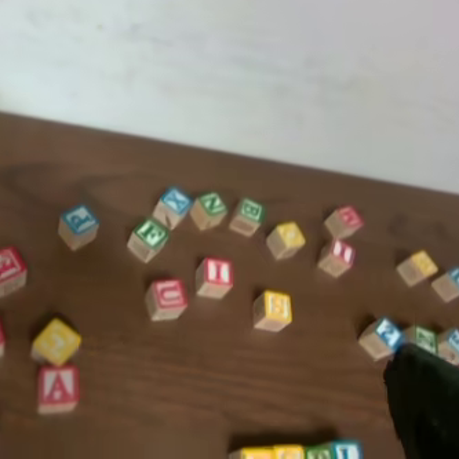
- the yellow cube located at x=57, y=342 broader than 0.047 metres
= No.
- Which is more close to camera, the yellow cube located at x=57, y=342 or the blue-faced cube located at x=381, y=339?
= yellow cube
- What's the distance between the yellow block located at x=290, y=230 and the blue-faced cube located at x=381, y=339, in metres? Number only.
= 0.15
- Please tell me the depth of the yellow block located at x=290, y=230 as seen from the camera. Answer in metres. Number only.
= 0.53
